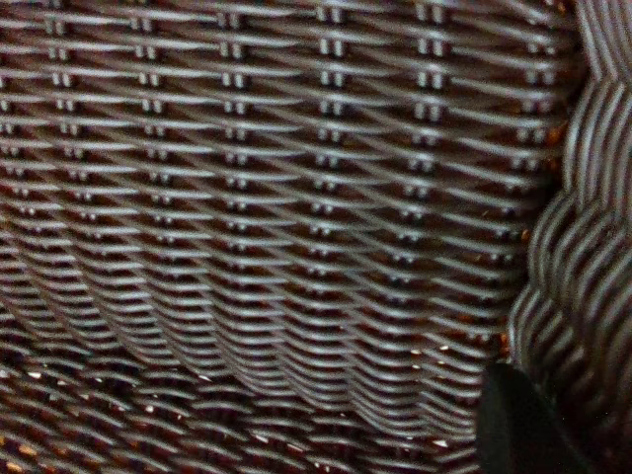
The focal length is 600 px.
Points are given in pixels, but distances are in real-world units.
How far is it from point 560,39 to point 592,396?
7.6 centimetres

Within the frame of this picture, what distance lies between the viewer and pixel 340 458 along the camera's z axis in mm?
196

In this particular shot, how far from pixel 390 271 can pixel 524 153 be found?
1.82 inches

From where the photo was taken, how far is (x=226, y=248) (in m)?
0.178

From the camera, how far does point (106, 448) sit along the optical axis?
213 millimetres

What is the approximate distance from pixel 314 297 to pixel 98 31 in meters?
0.092

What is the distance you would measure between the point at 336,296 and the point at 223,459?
0.073 meters

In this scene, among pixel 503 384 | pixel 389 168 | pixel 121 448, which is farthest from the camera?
pixel 121 448

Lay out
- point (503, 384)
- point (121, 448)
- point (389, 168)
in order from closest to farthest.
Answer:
point (503, 384) < point (389, 168) < point (121, 448)

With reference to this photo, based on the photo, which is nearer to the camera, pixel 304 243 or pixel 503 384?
pixel 503 384

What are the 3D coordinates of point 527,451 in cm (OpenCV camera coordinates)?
(3.3, 3.1, 9.1)

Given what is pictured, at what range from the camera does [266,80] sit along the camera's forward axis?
15.3cm

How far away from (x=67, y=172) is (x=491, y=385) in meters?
0.132

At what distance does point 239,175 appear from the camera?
164 mm

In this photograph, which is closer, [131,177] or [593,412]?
[593,412]

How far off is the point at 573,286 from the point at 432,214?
40 mm

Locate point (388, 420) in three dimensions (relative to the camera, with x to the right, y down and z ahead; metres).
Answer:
(0.025, 0.057, 0.191)

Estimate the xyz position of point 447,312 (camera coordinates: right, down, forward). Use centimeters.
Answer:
(3.8, 2.0, 16.8)

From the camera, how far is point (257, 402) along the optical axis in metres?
0.210

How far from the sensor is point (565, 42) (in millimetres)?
133

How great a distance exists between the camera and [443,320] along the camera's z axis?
167mm

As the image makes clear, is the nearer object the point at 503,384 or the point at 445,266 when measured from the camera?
the point at 503,384

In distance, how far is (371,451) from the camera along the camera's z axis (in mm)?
196
